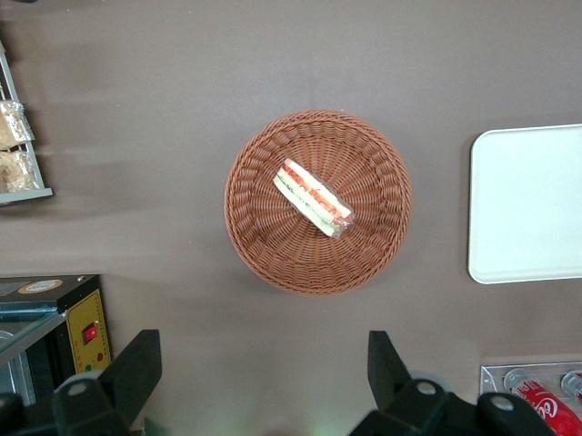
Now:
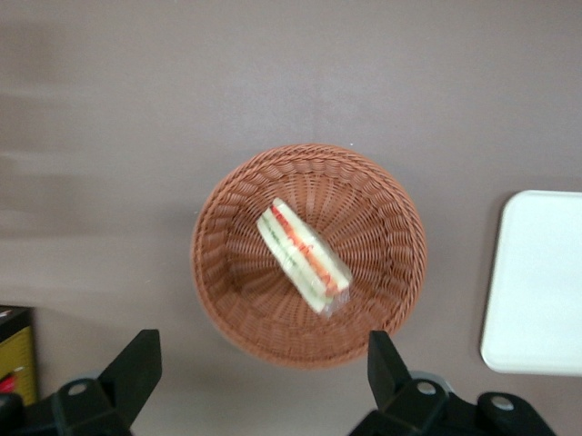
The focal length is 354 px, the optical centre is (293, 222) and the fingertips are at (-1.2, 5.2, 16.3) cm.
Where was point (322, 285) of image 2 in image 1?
[330, 215]
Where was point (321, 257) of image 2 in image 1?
[327, 196]
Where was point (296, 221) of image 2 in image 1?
[304, 172]
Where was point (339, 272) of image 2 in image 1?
[343, 206]
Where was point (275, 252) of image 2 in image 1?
[291, 198]
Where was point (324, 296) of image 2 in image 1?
[332, 224]
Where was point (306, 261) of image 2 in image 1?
[315, 200]
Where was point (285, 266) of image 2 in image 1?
[300, 207]
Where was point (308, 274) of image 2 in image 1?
[318, 210]
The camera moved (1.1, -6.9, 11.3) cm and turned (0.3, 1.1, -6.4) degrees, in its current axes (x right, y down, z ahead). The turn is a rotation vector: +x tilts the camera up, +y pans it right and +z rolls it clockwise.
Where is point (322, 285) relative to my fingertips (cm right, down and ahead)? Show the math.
In image 1: (330, 215)
Lens distortion: small
Corrected for the turn = (330, 215) rotated by (-0.3, -1.1, 6.4) degrees = (324, 221)
Parallax in y = 221 − 285 = -64 px
Pixels from centre = 221 − 222 = -1 px
Depth = (focal length × move down − pixels from centre × move ahead) / parallax = (354 × (-6.9) − (-1) × 11.3) / (-64) = (-2442.6 − (-11.3)) / (-64) = -2431.3 / (-64) = 38.0 cm
Right of the camera = (x − centre x) × depth / focal length = (322 − 293) × 38.0 / 354 = 3.1 cm
Down from the camera = (y − centre y) × depth / focal length = (285 − 222) × 38.0 / 354 = 6.8 cm
From the fingertips = (right, down, depth) − fingertips = (3.1, 6.8, 38.0) − (-1.2, 5.2, 16.3) = (4.3, 1.6, 21.7) cm
If I closed now, would that point be between the fingertips? no
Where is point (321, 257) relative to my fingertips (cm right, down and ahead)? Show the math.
In image 1: (327, 196)
Lens distortion: small
Corrected for the turn = (327, 196) rotated by (-0.3, -1.1, 6.4) degrees = (323, 201)
Parallax in y = 201 − 257 = -56 px
Pixels from centre = 201 − 222 = -21 px
Depth = (focal length × move down − pixels from centre × move ahead) / parallax = (354 × (-6.9) − (-21) × 11.3) / (-56) = (-2442.6 − (-237.3)) / (-56) = -2205.3 / (-56) = 39.4 cm
Right of the camera = (x − centre x) × depth / focal length = (321 − 293) × 39.4 / 354 = 3.1 cm
Down from the camera = (y − centre y) × depth / focal length = (257 − 222) × 39.4 / 354 = 3.9 cm
From the fingertips = (right, down, depth) − fingertips = (3.1, 3.9, 39.4) − (-1.2, 5.2, 16.3) = (4.3, -1.3, 23.1) cm
If I closed now, would that point be between the fingertips? no
